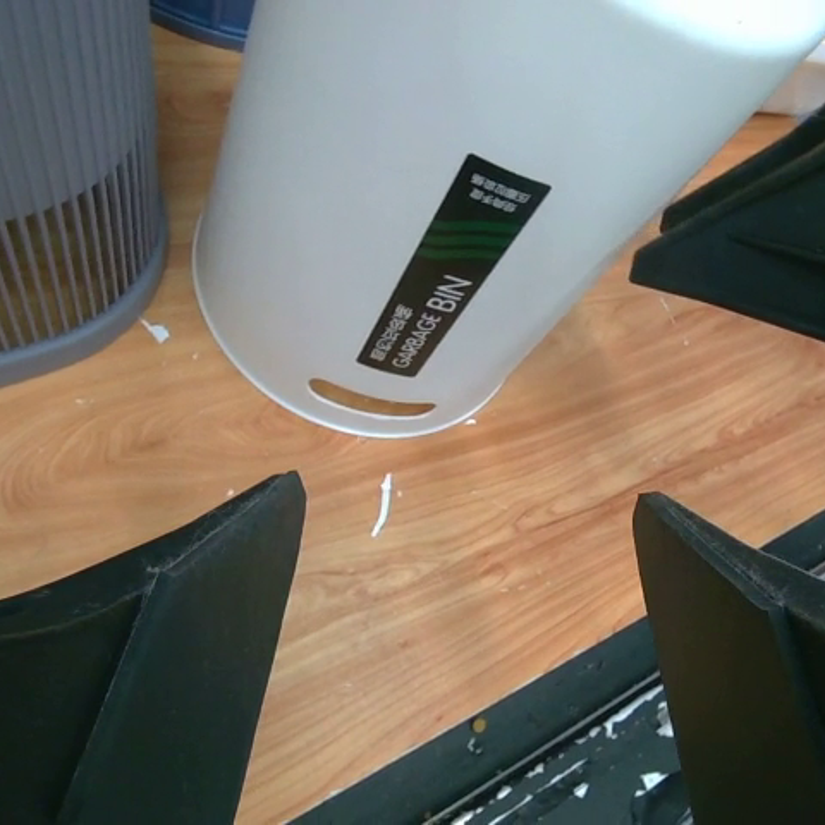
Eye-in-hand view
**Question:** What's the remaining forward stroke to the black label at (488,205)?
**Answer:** 95 millimetres.

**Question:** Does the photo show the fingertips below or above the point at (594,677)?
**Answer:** Above.

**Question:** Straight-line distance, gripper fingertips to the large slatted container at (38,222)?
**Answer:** 165 millimetres.

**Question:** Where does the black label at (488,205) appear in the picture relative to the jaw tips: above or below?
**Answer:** Above.

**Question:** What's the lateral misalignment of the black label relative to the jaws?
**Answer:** Right: 4 millimetres.

